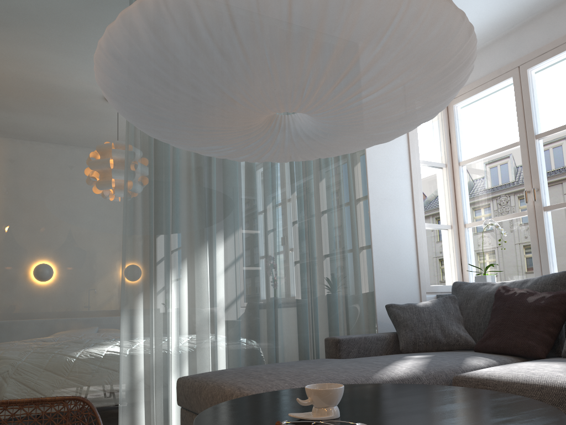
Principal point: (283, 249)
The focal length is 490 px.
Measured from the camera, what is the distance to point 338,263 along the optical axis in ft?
11.3

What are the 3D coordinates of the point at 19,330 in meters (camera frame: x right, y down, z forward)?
(-1.31, 0.40, 2.43)

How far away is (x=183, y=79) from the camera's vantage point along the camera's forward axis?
5.25 feet

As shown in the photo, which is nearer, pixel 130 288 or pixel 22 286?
pixel 22 286

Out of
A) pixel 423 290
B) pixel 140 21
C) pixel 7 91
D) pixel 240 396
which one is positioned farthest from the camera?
pixel 423 290

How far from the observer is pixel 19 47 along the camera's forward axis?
2.61 meters

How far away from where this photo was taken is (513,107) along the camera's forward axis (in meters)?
28.1

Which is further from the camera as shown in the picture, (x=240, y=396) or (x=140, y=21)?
(x=240, y=396)

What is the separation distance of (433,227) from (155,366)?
8.08 feet

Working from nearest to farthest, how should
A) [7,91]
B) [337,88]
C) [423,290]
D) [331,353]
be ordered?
[337,88], [7,91], [331,353], [423,290]

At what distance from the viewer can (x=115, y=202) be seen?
2747mm

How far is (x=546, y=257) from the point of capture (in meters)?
3.43

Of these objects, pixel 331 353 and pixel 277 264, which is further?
pixel 277 264

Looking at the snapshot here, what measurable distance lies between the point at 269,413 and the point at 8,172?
206 cm

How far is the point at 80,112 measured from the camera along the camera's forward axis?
8.93ft

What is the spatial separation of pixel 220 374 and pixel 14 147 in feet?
5.18

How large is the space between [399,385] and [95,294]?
1.77m

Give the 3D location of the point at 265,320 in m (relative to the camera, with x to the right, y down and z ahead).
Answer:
(-0.11, 0.45, 3.11)

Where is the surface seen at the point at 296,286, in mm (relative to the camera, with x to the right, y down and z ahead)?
(90, 251, 3260)

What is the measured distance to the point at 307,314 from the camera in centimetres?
327

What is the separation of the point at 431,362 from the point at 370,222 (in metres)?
1.42

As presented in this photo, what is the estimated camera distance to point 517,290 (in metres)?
2.86

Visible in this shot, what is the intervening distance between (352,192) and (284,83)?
208 centimetres
